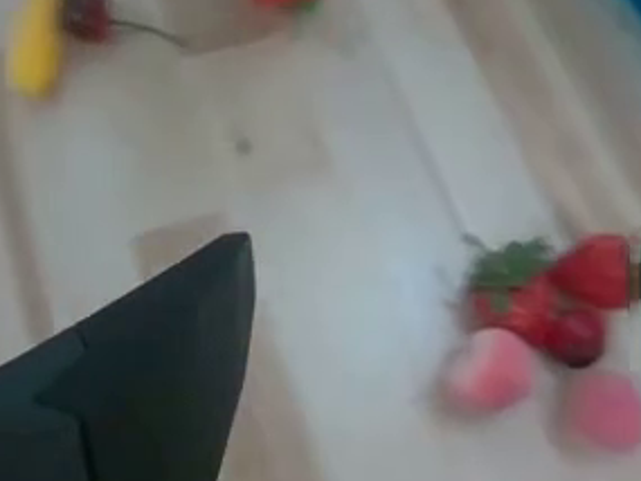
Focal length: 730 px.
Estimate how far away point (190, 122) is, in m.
0.317
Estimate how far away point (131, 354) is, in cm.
6.8
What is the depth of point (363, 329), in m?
0.293
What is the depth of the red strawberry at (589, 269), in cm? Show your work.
Physical size ≈ 2.8 cm
Edge pixels: (588, 237), (591, 304)
Apparent size = √((591 - 588)² + (304 - 237)²) = 67 px
Depth = focal length × physical size / apparent size = 730 × 2.8 / 67 = 30.5 cm
